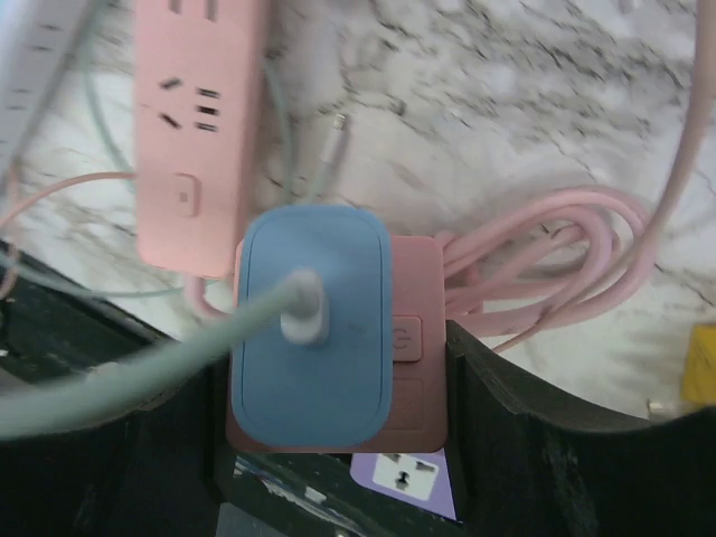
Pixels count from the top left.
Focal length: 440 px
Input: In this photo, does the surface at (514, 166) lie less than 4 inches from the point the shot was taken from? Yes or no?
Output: no
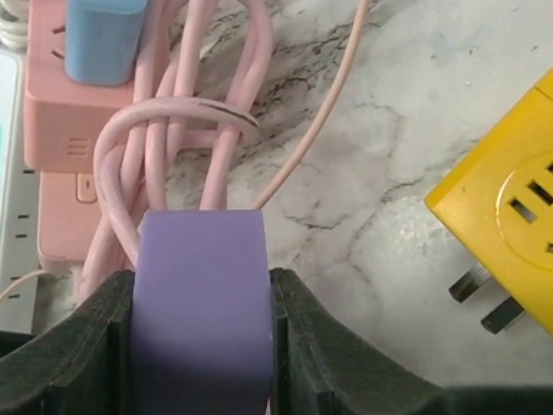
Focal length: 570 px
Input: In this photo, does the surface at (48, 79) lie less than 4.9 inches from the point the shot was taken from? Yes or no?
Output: no
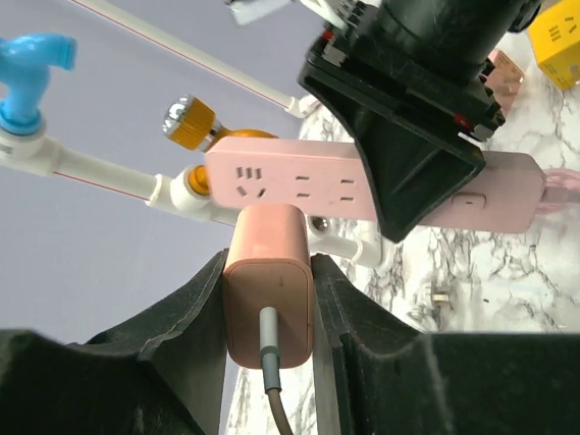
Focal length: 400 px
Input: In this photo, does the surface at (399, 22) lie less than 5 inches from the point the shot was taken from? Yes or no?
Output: no
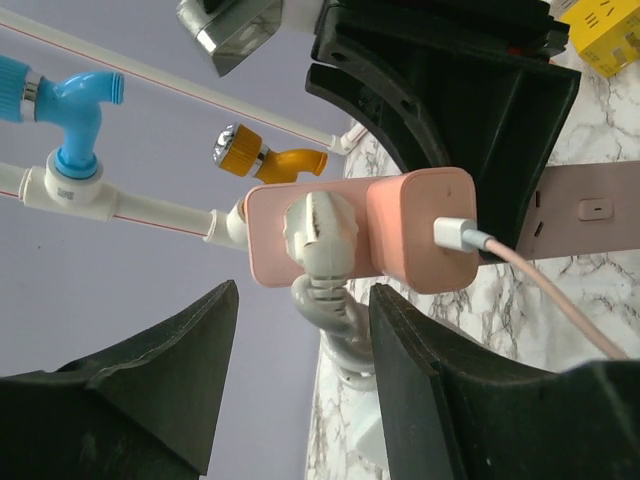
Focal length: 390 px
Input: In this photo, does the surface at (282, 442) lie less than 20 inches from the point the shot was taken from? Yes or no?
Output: no
